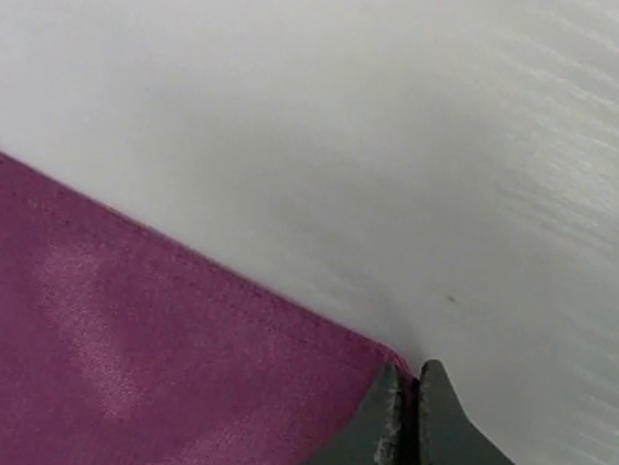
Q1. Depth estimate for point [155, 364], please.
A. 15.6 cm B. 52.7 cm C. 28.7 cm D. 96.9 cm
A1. A

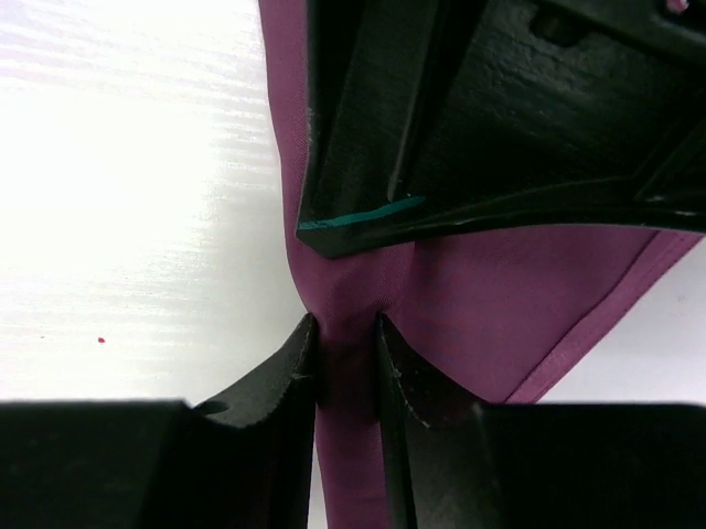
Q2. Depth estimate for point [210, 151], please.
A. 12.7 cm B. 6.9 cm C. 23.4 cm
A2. A

